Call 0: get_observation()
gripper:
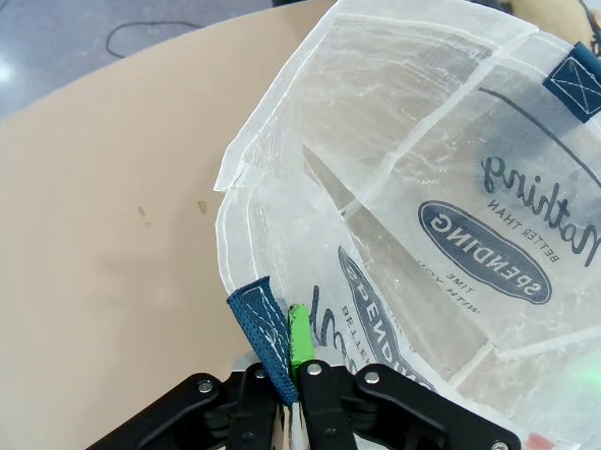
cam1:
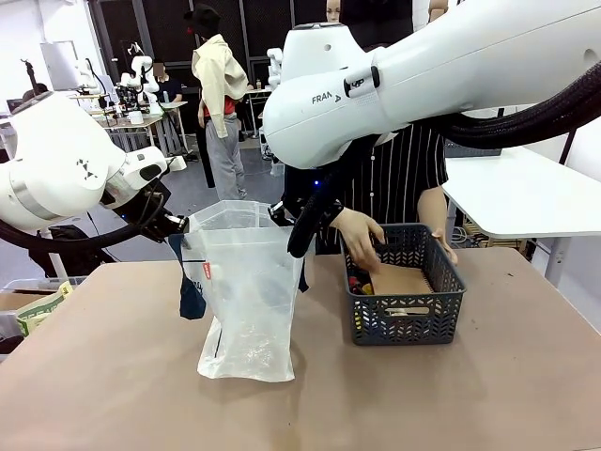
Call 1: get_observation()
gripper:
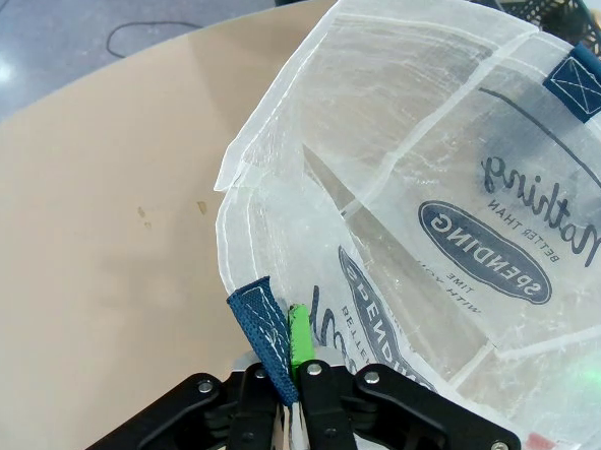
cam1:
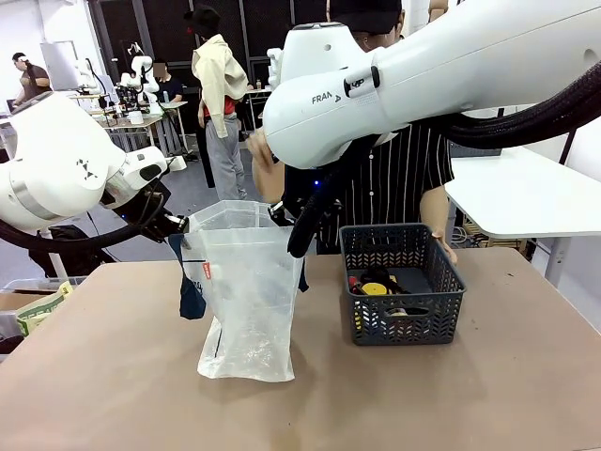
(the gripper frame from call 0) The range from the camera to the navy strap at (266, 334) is 11.3 centimeters.
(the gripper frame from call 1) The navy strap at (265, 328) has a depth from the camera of 11.6 centimeters.
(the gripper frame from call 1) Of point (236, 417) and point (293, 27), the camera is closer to point (236, 417).
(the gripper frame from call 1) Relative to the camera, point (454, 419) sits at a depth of 7.9 centimeters.
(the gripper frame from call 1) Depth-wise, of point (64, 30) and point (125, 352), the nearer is point (125, 352).
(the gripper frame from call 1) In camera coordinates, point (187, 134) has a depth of 34.8 centimeters.
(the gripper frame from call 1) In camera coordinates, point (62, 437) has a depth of 27.8 centimeters.
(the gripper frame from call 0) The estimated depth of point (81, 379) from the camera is 29.4 centimeters.
